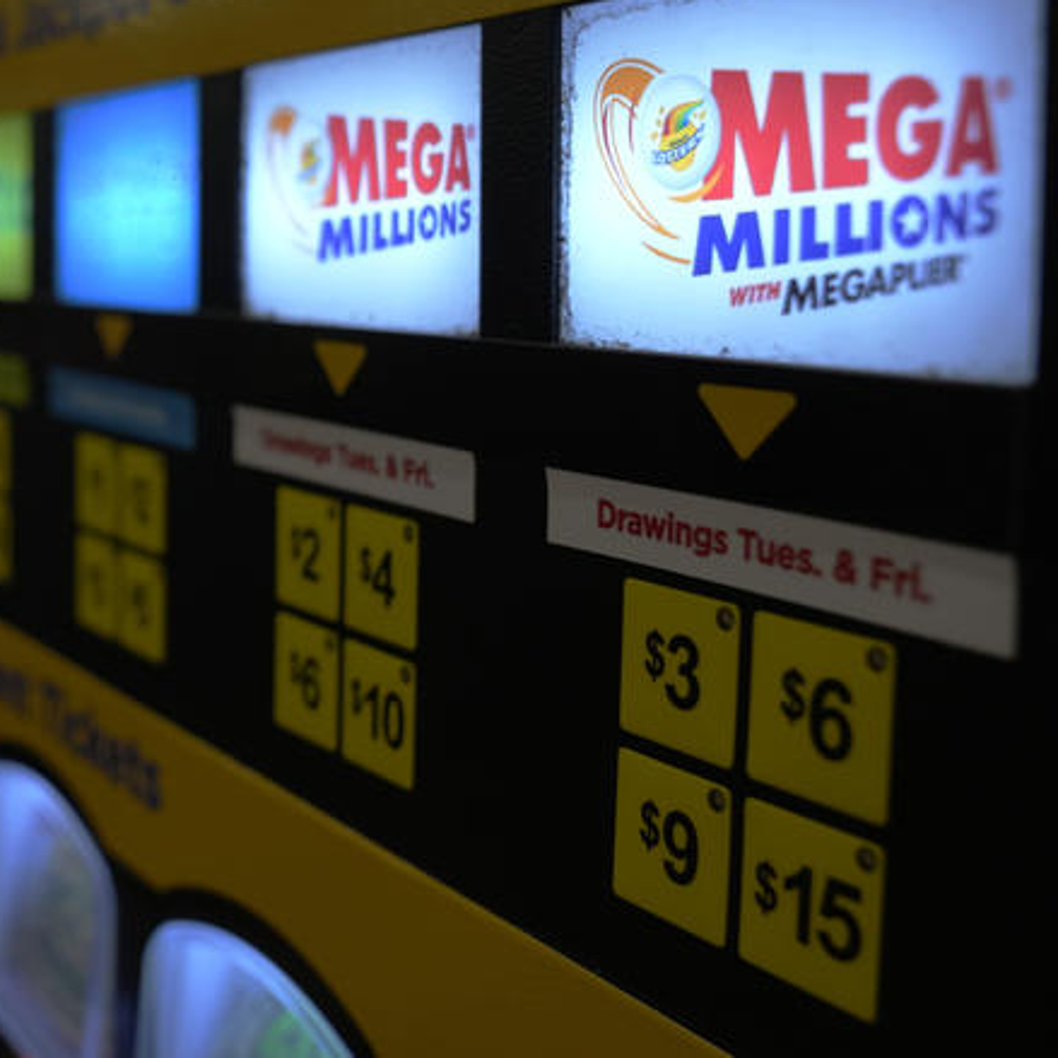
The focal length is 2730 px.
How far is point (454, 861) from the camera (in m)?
0.708
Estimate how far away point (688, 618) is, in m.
0.625
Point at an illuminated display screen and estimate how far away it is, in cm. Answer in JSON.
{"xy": [365, 186], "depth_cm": 73.3}
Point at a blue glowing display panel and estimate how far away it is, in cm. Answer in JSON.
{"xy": [128, 198], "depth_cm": 86.8}
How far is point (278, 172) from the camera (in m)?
0.775
